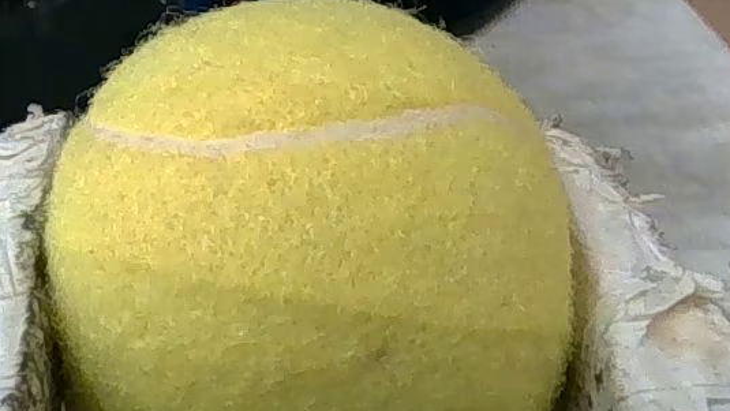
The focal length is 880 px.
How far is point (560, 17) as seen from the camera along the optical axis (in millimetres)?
1458

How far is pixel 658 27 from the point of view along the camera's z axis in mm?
1450

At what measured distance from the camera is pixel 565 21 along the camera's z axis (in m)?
1.452

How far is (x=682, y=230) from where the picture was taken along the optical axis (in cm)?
110.0

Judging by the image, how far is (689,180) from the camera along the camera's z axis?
1169 mm

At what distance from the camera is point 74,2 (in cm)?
58.7
